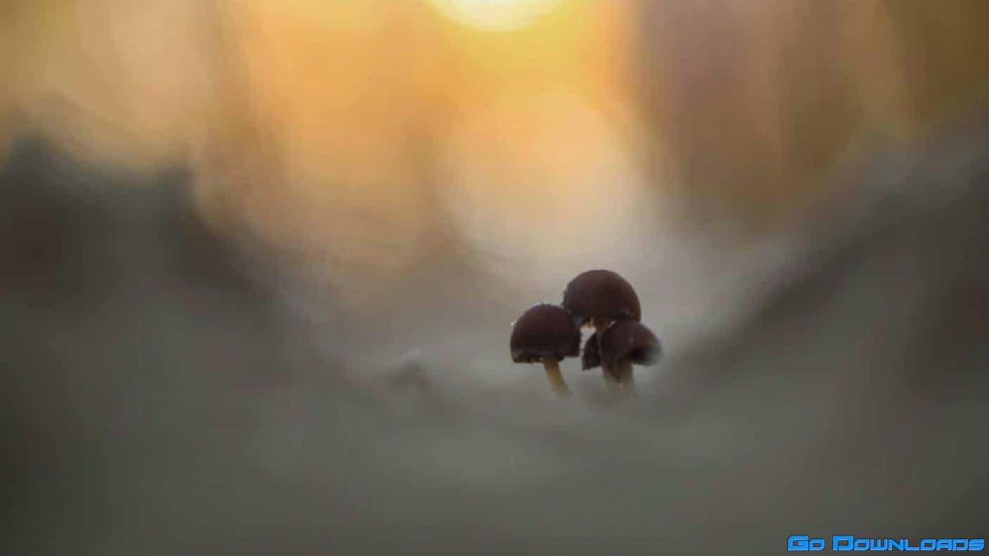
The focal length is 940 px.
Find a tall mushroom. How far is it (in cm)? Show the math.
Location: (601, 302)
Opposite edges: (586, 271), (615, 375)
Span in the image = √((615 - 586)² + (375 - 271)²) = 108 px
Actual span ≈ 2.2 cm
Depth = focal length · actual span / span in the image = 940 · 2.2 / 108 = 19.1 cm
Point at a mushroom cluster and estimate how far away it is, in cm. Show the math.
Location: (596, 314)
Opposite edges: (513, 338), (647, 327)
Span in the image = √((647 - 513)² + (338 - 327)²) = 134 px
Actual span ≈ 2.8 cm
Depth = focal length · actual span / span in the image = 940 · 2.8 / 134 = 19.6 cm
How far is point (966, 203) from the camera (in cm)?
17.2
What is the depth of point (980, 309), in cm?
15.4
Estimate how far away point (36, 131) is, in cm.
17.8
